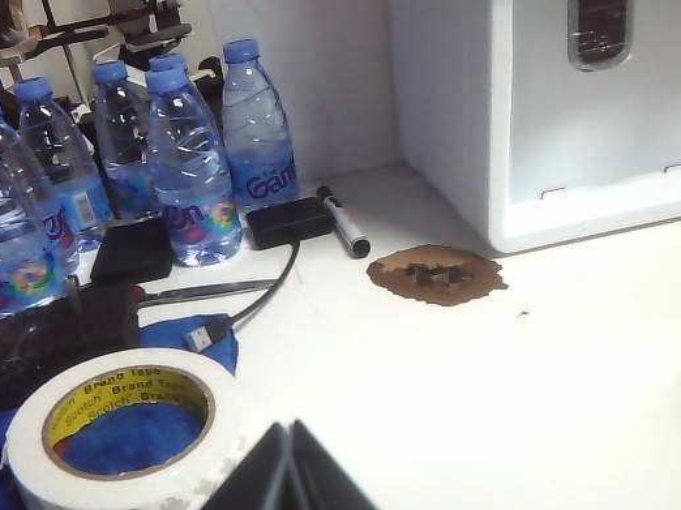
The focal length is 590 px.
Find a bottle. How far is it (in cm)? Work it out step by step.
Pixel: (191, 175)
Endpoints: (168, 71), (208, 262)
Span in the image = sqrt((208 - 168)^2 + (262 - 71)^2) = 195 px
True span: about 16.3 cm
Depth = focal length * true span / span in the image = 590 * 16.3 / 195 = 49.3 cm
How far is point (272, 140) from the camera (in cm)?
56.8
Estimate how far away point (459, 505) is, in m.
0.283
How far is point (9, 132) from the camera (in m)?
0.508
